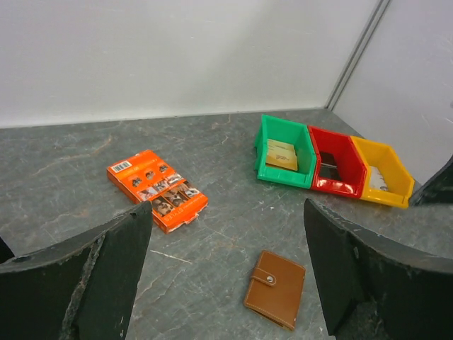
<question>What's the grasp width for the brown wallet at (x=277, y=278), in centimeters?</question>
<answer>8.2 centimeters.</answer>
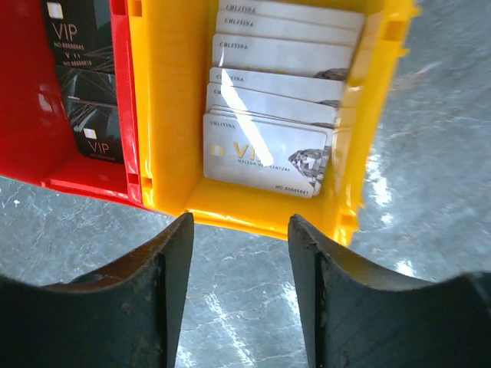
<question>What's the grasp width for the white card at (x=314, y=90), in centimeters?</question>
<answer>1.2 centimeters.</answer>
